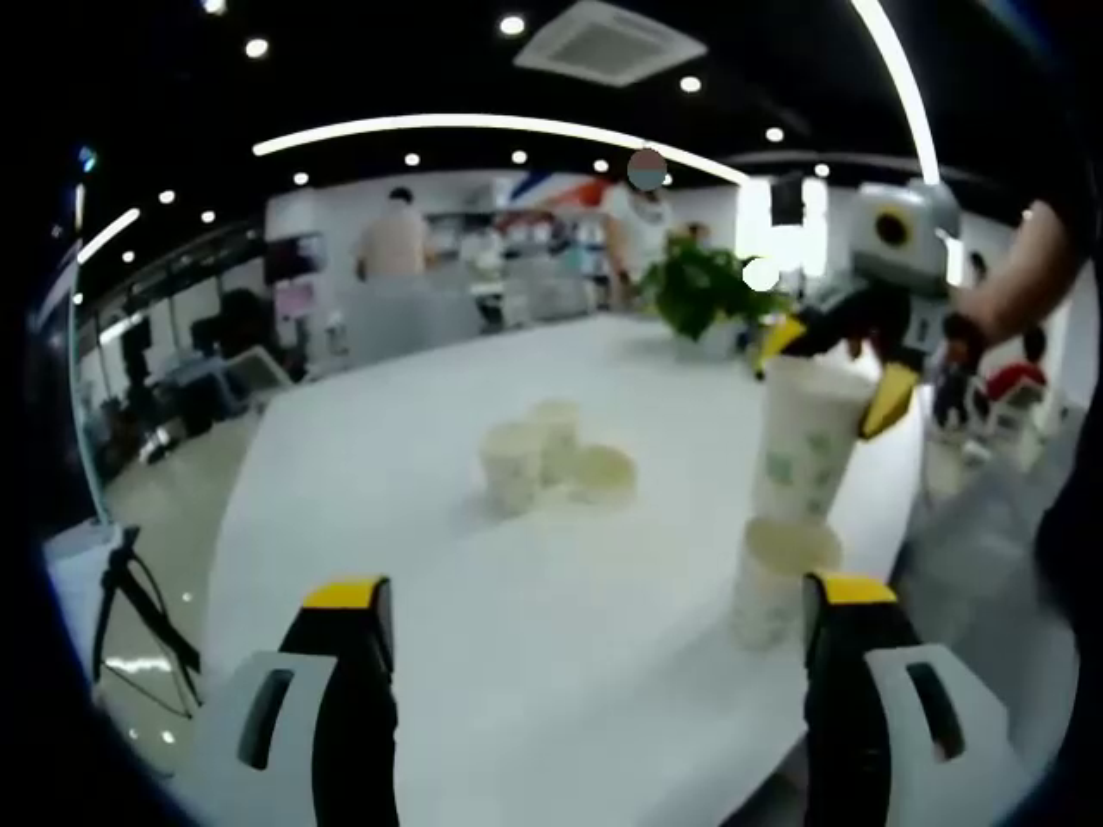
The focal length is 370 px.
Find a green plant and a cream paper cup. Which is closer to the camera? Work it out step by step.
Green plant: pixel (695, 288), depth ≈ 76.1 cm
Cream paper cup: pixel (510, 448), depth ≈ 35.6 cm
Comparison: 35.6 < 76.1
Closer: cream paper cup
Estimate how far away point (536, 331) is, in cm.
121.4
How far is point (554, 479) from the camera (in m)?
0.42
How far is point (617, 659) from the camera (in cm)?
22.9
